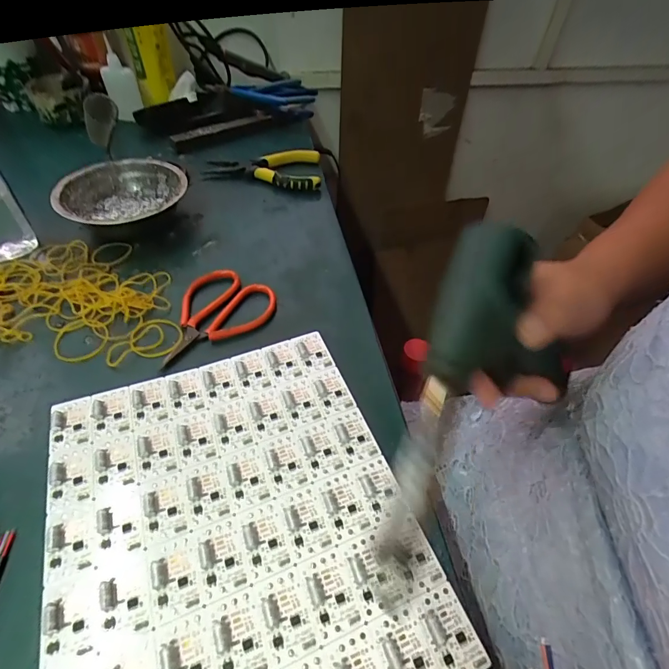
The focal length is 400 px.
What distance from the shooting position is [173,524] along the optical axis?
0.779 feet

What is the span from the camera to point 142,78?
1.925ft

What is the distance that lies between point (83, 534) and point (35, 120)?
641mm

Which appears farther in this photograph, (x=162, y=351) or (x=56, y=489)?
(x=162, y=351)

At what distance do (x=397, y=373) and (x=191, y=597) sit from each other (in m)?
0.652

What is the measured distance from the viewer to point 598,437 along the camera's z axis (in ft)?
0.652

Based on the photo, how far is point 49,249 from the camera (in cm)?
39.4

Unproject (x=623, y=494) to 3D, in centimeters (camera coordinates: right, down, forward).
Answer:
(12.9, 7.2, 17.8)

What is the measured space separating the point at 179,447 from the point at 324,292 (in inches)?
7.37

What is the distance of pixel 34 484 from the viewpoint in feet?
0.826

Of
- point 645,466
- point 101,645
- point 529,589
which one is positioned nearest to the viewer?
point 645,466

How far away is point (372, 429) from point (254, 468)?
86 millimetres

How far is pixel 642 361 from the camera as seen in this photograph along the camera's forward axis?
0.630 feet

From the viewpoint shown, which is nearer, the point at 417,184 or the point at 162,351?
the point at 162,351

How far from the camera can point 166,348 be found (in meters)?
0.330

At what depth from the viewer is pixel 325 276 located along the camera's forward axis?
1.294 ft

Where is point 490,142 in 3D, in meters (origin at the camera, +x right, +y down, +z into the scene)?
(0.286, -0.353, 0.731)

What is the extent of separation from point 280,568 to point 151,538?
77mm

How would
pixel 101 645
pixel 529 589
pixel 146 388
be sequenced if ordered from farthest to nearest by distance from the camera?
pixel 146 388 > pixel 529 589 > pixel 101 645

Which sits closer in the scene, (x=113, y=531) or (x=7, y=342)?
(x=113, y=531)

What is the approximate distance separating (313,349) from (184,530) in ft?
0.516

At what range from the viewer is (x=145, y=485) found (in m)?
0.251

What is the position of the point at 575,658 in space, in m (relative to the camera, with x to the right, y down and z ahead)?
(0.123, 0.165, 0.203)
